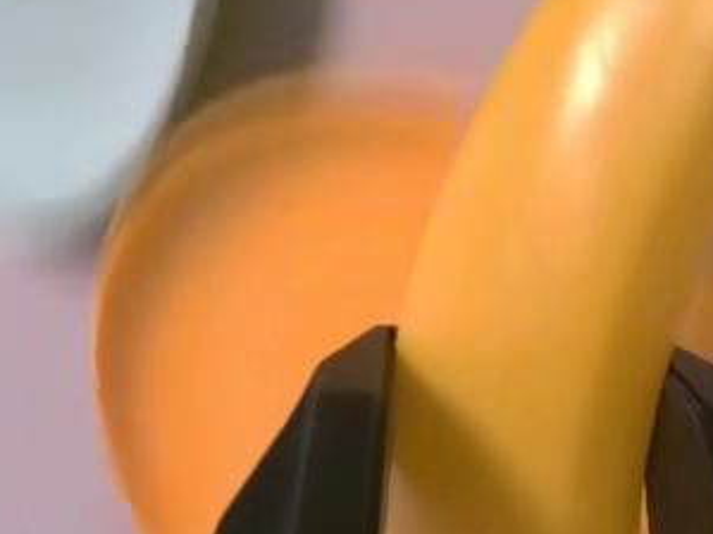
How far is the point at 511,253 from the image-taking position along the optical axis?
0.339 feet

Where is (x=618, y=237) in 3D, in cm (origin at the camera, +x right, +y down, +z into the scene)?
(2.8, -0.3, 9.9)

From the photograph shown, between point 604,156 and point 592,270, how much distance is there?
1.2 centimetres

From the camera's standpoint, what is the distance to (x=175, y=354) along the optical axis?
0.791 feet

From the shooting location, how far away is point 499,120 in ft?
0.350

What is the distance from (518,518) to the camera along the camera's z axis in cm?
10.7

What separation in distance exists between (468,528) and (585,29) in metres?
0.058

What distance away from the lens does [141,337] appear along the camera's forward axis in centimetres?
23.9

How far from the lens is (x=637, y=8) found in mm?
96

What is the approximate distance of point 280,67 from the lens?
0.204m

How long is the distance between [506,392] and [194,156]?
10.8cm

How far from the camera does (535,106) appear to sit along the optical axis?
0.336ft

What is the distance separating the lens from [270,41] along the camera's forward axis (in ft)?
0.668

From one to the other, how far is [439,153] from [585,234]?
0.256ft

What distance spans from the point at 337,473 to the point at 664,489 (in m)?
0.043

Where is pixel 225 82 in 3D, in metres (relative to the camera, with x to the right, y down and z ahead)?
(-0.028, -0.041, 0.214)

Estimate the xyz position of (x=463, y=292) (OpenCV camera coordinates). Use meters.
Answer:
(0.012, 0.003, 0.108)
